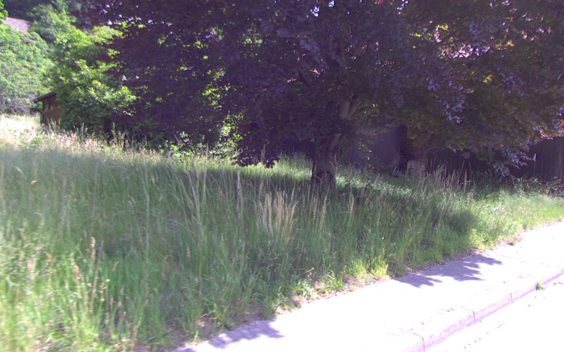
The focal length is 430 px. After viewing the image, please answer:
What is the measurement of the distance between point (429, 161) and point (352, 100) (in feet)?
34.8

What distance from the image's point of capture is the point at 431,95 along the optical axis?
7.62 meters

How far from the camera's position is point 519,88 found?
20.2ft

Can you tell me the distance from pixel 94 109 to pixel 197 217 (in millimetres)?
10694

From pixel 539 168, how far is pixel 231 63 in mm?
13163

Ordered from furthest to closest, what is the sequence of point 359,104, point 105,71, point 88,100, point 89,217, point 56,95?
point 56,95, point 88,100, point 359,104, point 105,71, point 89,217

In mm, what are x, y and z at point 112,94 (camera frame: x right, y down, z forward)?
(-5642, -2603, 13723)

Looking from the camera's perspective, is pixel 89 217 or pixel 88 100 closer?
pixel 89 217

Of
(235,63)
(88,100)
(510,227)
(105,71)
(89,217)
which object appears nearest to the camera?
(89,217)

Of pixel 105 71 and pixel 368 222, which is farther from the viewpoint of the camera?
pixel 368 222

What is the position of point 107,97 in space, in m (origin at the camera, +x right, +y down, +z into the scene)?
(-5.74, -2.50, 13.56)

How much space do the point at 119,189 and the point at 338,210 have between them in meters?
3.36

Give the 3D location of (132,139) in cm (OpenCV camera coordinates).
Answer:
(-579, -136, 1611)

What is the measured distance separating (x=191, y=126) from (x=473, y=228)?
626 cm

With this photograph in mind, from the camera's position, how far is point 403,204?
755cm

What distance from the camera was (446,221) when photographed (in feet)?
25.3

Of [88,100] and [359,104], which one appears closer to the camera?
[359,104]

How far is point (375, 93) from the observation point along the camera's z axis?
794 centimetres

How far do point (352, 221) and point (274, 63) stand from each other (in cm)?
269

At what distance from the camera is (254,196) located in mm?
6180

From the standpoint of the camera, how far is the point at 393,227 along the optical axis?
6327 mm

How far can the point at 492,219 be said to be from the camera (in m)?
8.68

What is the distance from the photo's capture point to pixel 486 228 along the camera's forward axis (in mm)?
7984
